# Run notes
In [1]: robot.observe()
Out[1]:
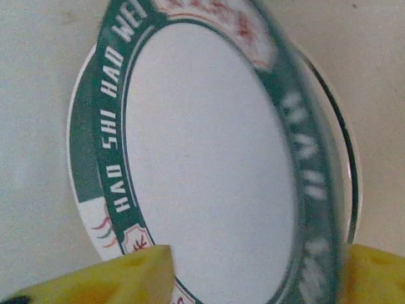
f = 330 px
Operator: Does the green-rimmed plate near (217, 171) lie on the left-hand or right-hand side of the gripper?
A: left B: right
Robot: A: left
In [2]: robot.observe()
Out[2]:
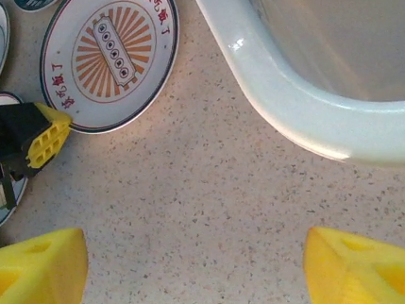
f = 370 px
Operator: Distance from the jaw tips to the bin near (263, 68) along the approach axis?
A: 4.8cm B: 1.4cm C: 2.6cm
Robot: C: 2.6cm
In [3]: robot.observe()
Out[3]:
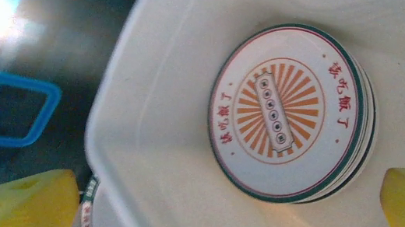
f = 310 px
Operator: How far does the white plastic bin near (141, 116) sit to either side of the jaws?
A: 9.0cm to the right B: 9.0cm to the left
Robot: B: 9.0cm to the left
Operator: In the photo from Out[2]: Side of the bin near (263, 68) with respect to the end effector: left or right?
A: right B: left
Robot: A: right
